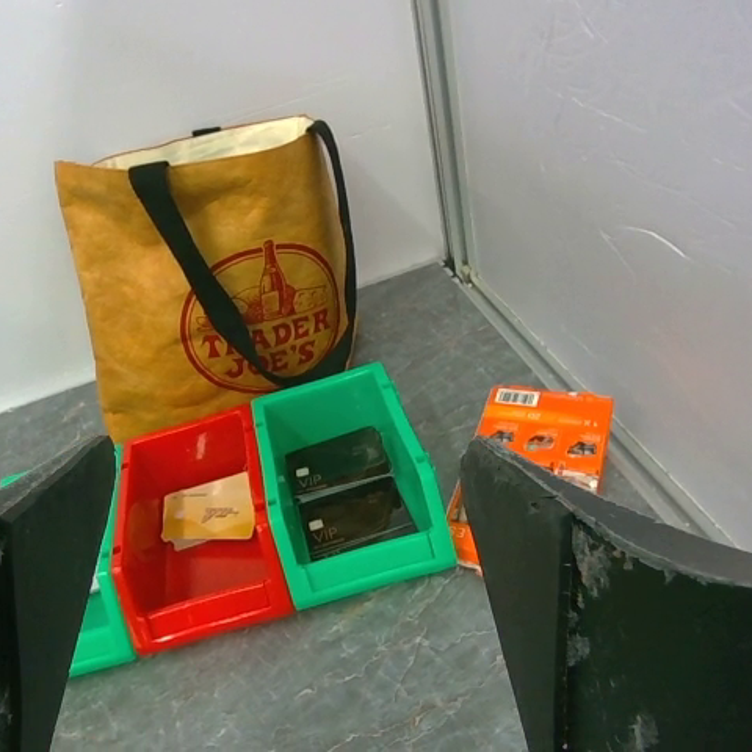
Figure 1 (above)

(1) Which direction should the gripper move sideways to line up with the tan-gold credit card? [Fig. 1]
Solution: left
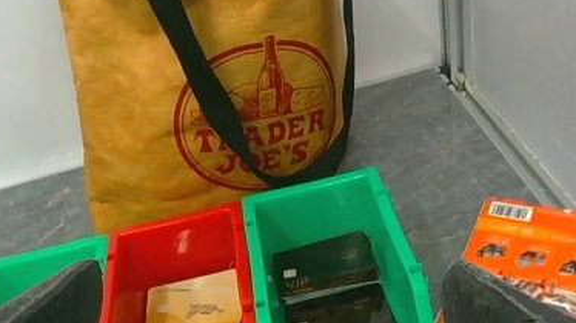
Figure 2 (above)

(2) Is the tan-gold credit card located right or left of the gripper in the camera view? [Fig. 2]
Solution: left
